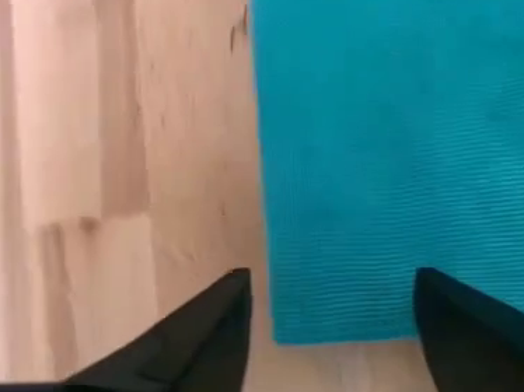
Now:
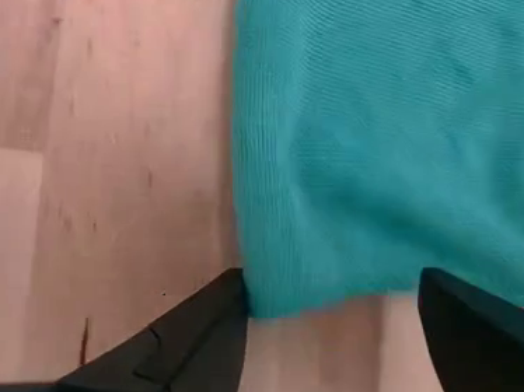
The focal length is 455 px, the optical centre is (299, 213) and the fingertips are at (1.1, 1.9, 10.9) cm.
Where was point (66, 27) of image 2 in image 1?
[145, 112]
